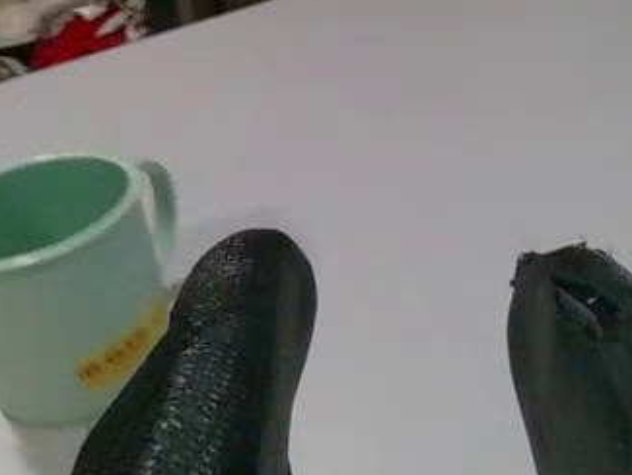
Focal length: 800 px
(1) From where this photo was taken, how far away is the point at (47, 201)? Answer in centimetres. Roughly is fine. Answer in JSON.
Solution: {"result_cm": 33}
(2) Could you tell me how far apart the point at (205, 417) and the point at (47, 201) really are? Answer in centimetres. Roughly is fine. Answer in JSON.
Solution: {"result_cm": 28}
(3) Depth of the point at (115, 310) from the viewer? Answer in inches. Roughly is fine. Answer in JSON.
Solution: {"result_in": 12}
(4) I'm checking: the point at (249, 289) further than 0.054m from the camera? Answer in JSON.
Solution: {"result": true}
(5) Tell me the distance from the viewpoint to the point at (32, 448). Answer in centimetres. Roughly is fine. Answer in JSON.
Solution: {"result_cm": 31}
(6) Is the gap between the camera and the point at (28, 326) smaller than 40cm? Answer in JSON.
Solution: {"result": true}
